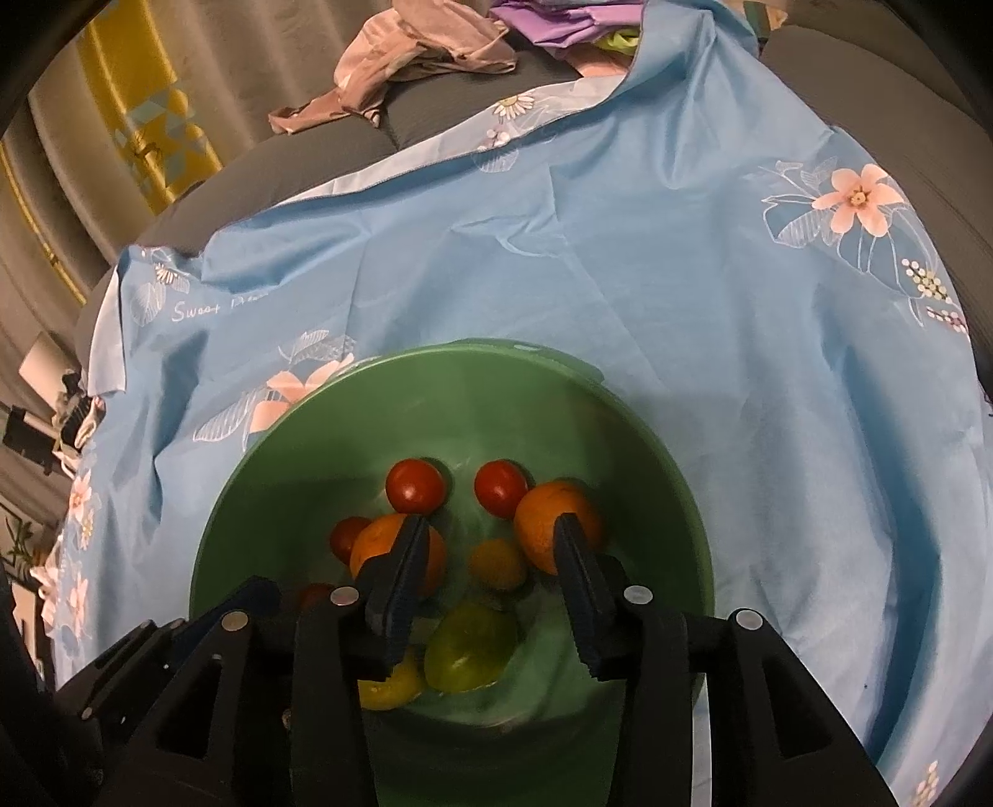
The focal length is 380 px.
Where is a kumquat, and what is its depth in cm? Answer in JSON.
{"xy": [496, 560], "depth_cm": 16.2}
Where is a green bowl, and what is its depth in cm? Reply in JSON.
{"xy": [471, 396], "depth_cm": 17.6}
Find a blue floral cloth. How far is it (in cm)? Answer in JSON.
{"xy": [621, 249], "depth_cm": 30.5}
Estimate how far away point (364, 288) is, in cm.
34.6
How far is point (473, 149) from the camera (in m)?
0.376
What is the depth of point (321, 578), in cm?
18.6
